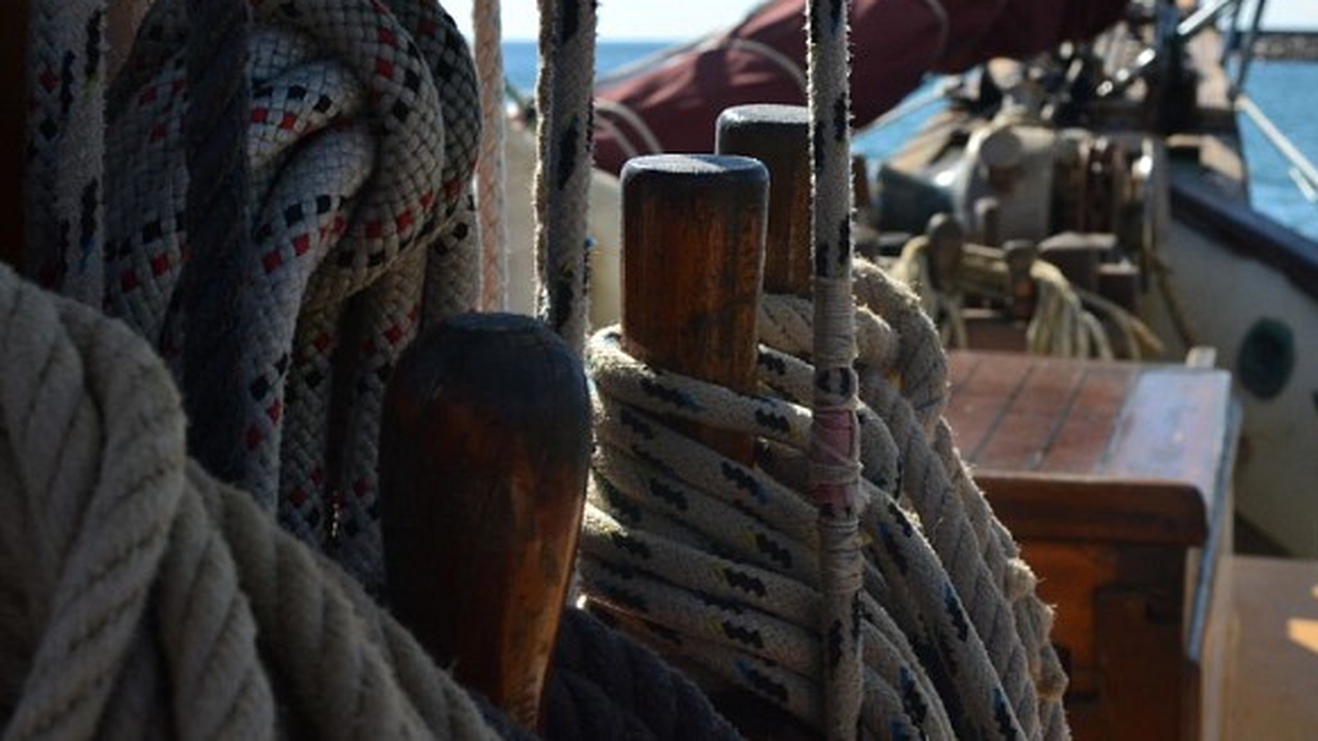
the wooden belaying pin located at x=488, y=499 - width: 0.08 m.
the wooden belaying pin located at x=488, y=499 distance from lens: 1.29 m.
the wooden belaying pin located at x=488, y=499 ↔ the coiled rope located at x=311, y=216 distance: 0.14 m.
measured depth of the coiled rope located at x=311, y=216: 1.29 m.
